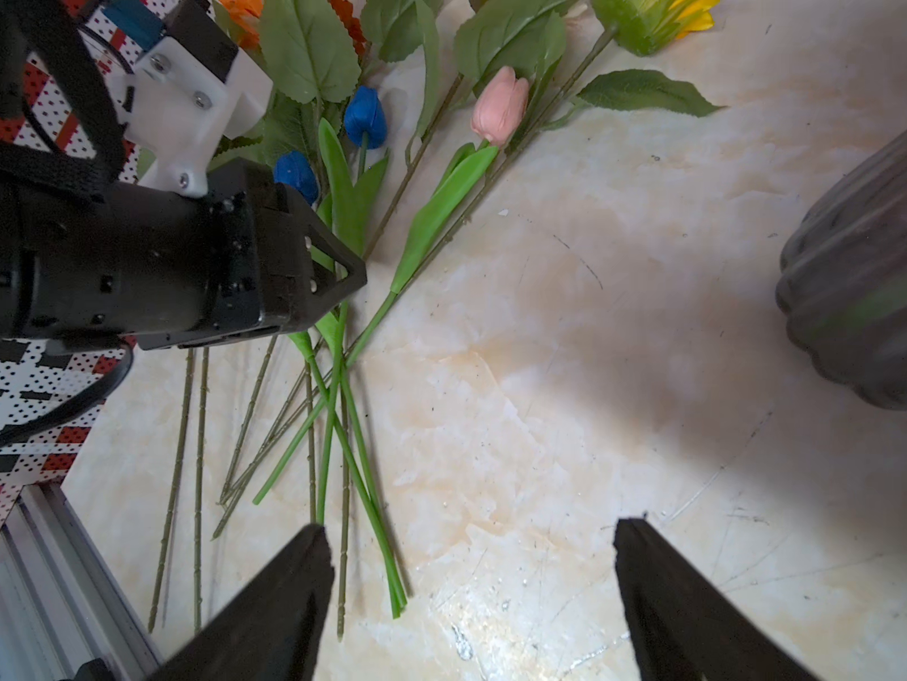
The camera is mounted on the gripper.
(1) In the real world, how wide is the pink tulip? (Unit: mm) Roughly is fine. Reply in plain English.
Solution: The span of the pink tulip from edge to edge is 32 millimetres.
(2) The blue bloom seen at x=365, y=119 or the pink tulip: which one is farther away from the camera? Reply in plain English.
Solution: As for the blue bloom seen at x=365, y=119 and the pink tulip, the farther away is the blue bloom.
